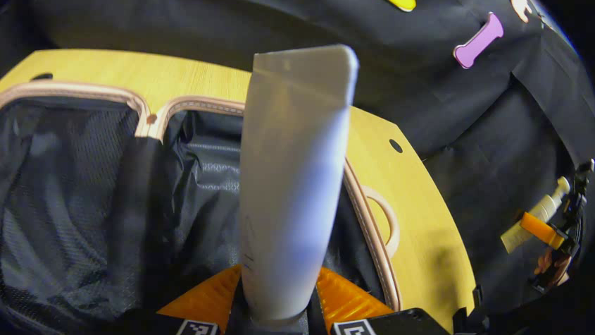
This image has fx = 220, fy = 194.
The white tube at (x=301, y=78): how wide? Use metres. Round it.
0.03 m
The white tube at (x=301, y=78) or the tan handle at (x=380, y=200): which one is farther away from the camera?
The tan handle
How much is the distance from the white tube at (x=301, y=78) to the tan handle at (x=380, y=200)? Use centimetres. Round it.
37 cm
